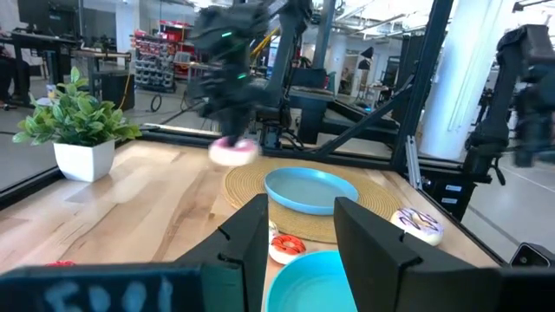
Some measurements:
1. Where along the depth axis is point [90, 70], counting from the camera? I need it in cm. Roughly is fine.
The camera is 349 centimetres from point [90, 70].
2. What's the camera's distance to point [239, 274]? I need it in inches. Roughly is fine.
About 2 inches from the camera.
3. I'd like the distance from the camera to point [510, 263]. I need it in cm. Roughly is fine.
41 centimetres from the camera.
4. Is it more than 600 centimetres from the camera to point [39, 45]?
no
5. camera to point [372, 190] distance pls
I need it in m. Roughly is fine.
Somewhere near 0.60 metres.
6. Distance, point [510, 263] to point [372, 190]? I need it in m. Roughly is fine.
The distance is about 0.25 metres.
